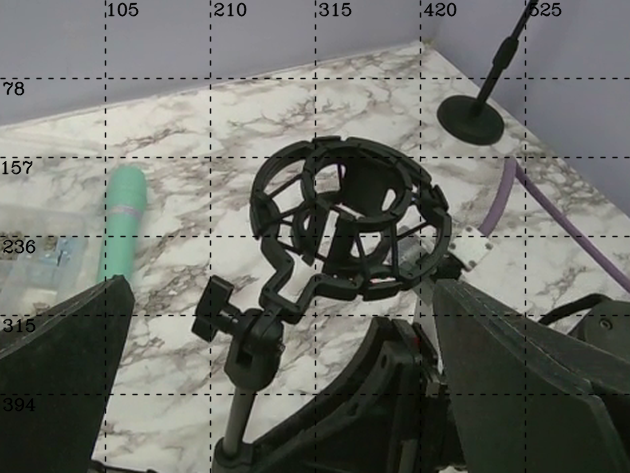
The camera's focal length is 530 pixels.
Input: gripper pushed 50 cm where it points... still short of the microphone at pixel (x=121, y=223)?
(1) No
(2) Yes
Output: (1) No
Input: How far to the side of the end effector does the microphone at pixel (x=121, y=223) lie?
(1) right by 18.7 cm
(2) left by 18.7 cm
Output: (2) left by 18.7 cm
